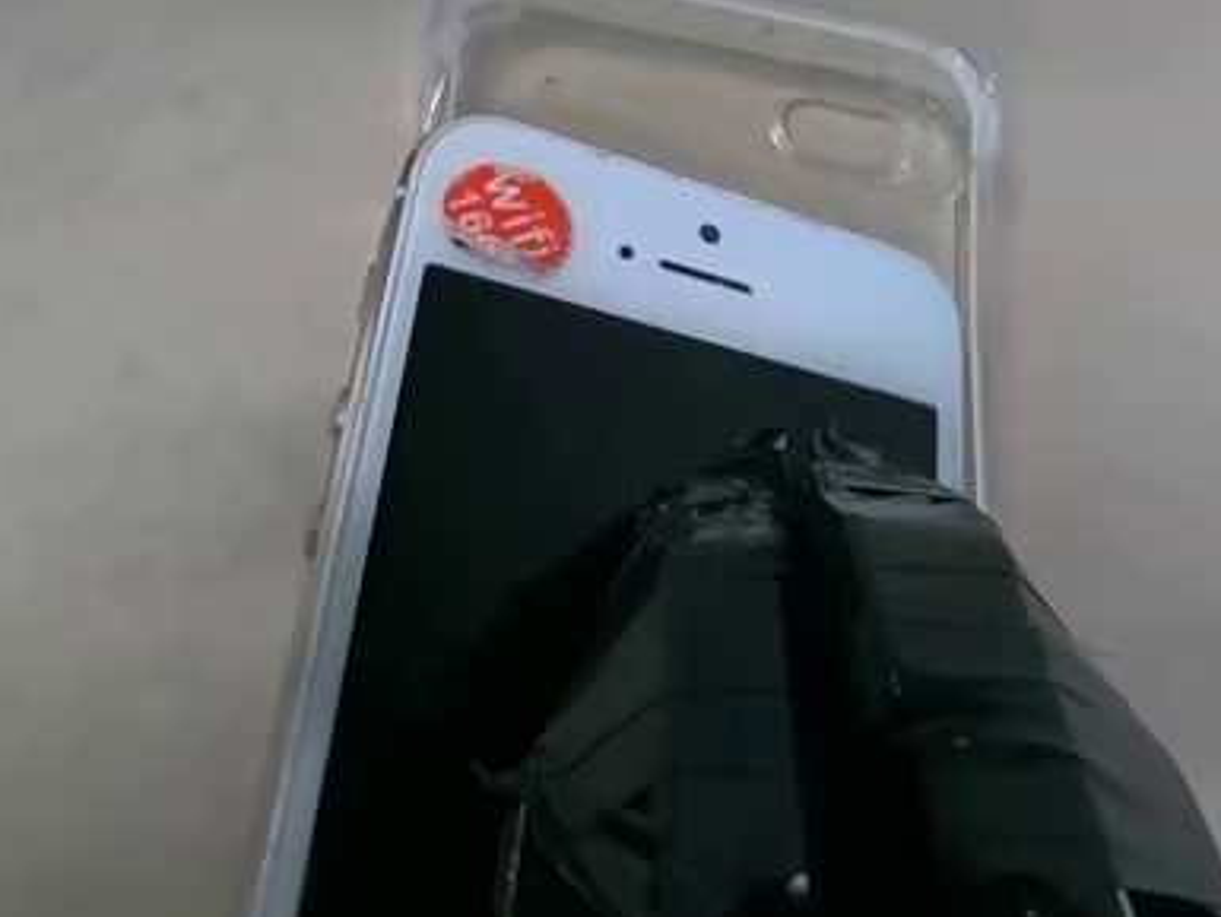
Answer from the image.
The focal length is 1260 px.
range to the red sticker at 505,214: 4.3 inches
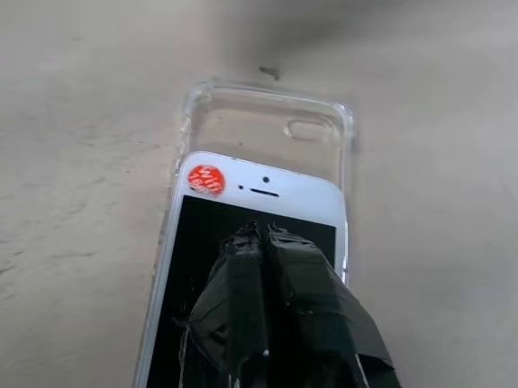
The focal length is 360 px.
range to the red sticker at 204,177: 4.2 inches
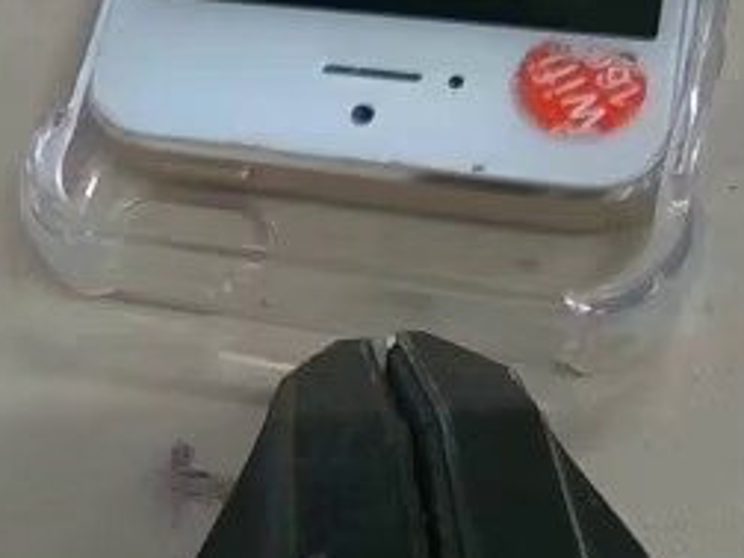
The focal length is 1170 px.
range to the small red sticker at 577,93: 4.1 inches
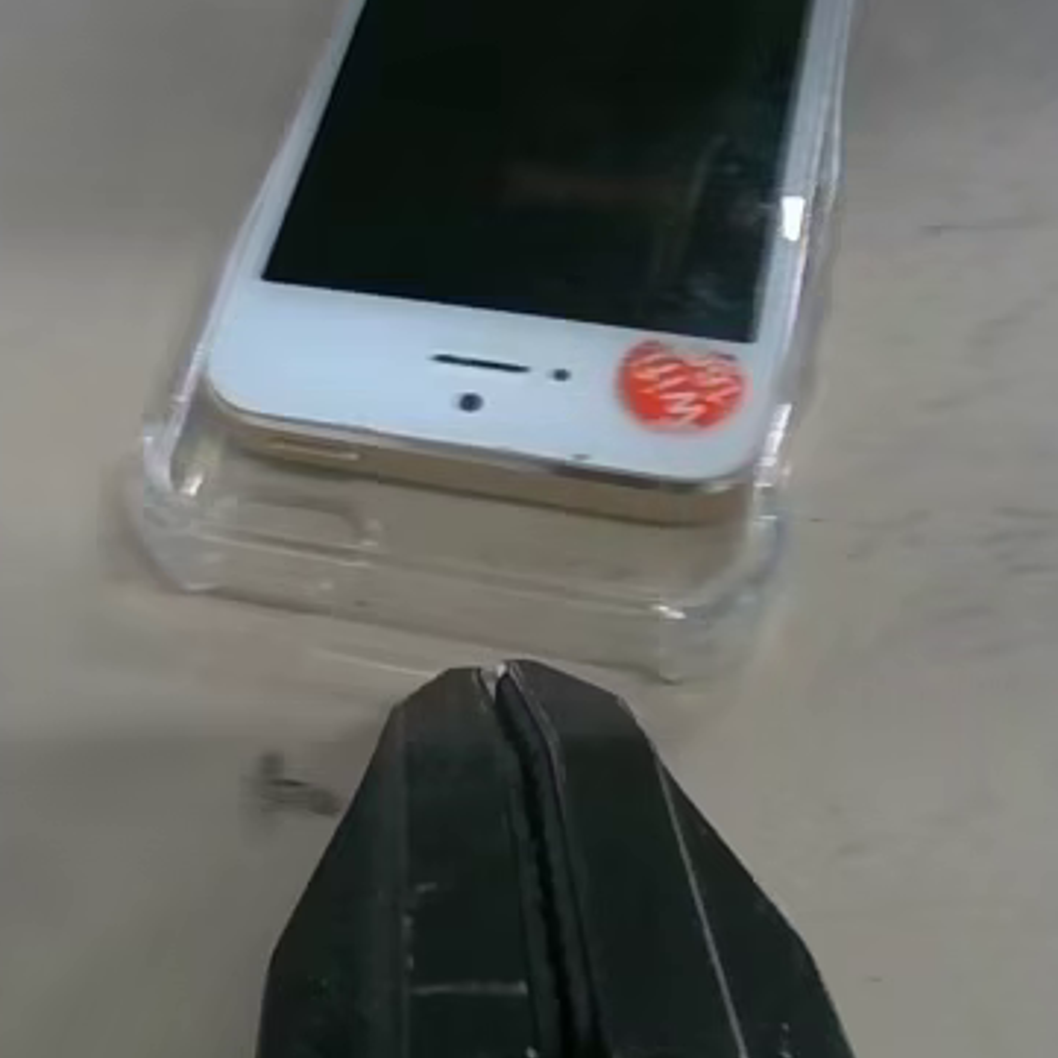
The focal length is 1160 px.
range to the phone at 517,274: 4.5 inches
